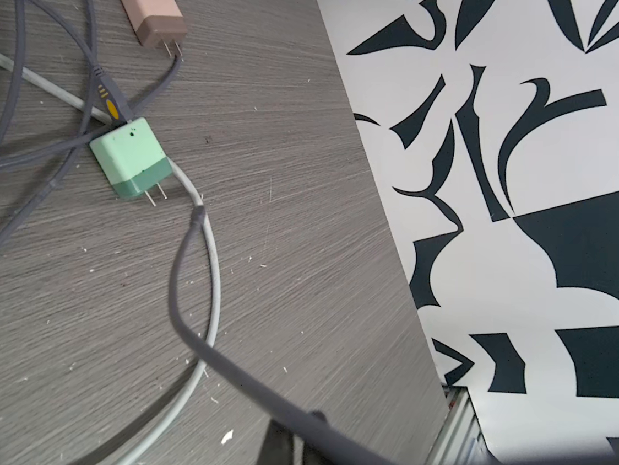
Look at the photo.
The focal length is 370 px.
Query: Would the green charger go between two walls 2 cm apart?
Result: no
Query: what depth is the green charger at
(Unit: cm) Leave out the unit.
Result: 26.8
